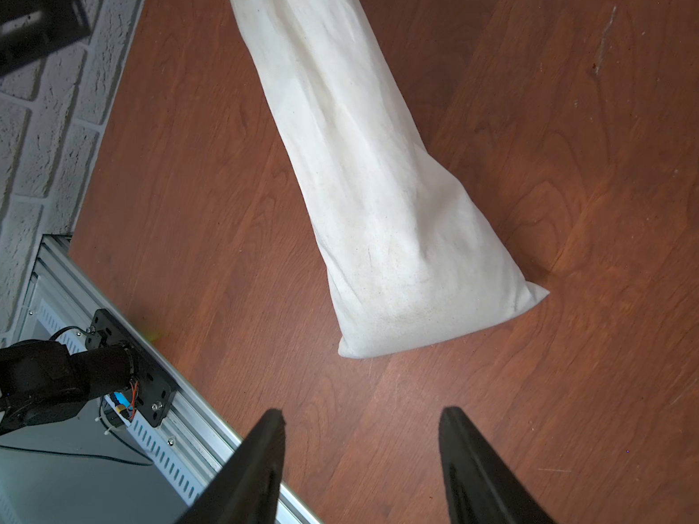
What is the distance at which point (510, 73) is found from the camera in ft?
0.90

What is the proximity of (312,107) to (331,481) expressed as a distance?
1.185 feet

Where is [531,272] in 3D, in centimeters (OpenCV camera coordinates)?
(16.8, 0.9, 26.6)

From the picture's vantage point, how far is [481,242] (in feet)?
0.68

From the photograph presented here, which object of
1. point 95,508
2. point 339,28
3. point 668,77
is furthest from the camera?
point 95,508

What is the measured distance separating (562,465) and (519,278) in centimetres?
17.0

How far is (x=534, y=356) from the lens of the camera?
0.27m

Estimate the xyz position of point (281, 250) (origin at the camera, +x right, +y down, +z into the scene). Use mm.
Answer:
(-83, -14, 373)

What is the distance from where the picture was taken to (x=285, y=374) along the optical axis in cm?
37.2

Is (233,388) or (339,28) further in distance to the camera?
(233,388)

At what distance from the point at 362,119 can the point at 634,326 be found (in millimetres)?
269

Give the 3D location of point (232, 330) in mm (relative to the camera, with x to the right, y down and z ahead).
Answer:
(-152, 83, 404)

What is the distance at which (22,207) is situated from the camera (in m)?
0.54

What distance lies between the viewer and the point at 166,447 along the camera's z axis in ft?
1.47

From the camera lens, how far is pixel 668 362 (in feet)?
0.75

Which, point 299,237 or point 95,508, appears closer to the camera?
point 299,237

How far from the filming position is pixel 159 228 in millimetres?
461

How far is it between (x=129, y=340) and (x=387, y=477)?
1.364ft

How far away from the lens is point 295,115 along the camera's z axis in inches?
7.19

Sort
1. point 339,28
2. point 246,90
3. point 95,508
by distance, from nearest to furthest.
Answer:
point 339,28 → point 246,90 → point 95,508

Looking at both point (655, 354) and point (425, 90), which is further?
point (425, 90)

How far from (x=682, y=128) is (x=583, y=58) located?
0.310 feet

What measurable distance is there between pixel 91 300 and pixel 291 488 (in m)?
0.44
